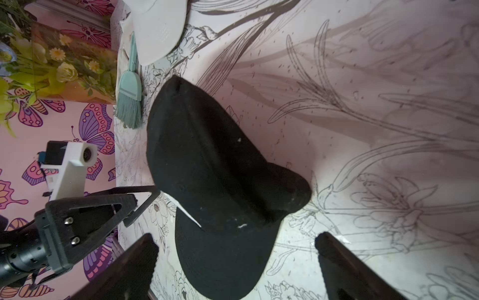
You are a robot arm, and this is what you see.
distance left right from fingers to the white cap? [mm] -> Left by 123 mm.
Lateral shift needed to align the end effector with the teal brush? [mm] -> Left by 253 mm.
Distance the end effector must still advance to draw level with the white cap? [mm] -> 257 mm.
